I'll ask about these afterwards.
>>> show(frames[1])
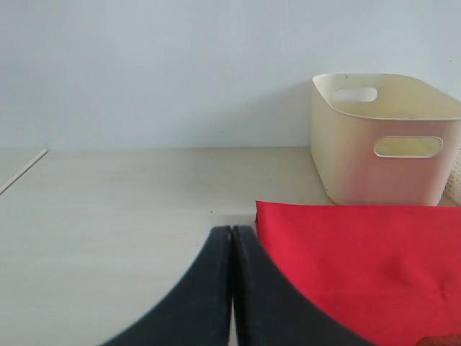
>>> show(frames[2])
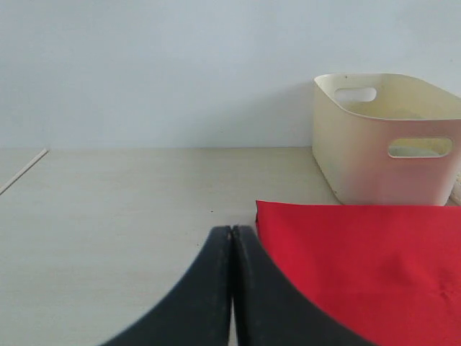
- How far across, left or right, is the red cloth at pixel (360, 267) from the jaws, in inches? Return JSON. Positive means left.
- {"left_in": -5.6}
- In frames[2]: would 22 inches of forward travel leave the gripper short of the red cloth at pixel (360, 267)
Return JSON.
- {"answer": false}
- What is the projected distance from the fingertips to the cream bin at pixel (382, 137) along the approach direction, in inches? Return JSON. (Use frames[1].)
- {"answer_in": 12.9}
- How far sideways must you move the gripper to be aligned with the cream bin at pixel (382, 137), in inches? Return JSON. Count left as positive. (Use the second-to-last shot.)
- {"left_in": -7.5}
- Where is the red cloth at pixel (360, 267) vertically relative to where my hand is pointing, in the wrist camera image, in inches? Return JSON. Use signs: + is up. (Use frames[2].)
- {"up_in": -6.9}
